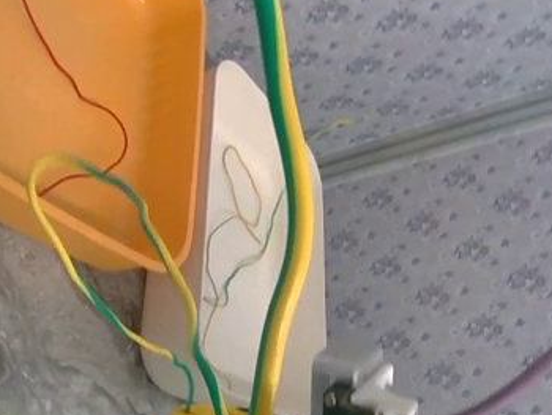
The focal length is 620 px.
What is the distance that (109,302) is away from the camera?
52.9cm

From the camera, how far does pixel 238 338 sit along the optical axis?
0.701 meters

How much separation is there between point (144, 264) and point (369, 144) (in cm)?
60.8

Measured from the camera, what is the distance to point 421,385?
0.858 metres

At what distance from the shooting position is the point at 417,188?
0.978 m

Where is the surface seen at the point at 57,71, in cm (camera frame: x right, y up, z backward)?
(-18.8, 11.6, -53.6)

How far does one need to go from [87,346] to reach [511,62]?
660mm

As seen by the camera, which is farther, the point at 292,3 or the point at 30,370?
the point at 292,3

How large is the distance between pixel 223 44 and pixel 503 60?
1.216ft

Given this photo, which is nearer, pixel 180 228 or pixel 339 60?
pixel 180 228

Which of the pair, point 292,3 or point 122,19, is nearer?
point 122,19

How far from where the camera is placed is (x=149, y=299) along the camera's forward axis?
0.551 meters

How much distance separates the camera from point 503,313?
845mm

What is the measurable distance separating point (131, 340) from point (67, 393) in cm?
9.1

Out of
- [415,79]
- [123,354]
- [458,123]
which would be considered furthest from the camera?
[458,123]

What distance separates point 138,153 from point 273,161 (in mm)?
306

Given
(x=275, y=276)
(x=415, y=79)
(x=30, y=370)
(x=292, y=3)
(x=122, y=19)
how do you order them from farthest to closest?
(x=415, y=79)
(x=275, y=276)
(x=292, y=3)
(x=122, y=19)
(x=30, y=370)

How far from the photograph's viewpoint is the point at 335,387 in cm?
27.7

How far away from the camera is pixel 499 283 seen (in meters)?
0.864

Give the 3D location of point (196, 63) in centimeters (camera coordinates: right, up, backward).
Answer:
(-8.0, 14.2, -63.1)

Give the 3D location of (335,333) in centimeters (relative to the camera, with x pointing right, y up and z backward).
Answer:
(9.1, -19.6, -95.0)

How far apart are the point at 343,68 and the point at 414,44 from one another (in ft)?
0.312

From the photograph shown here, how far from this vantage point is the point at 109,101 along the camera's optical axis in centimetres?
59.1
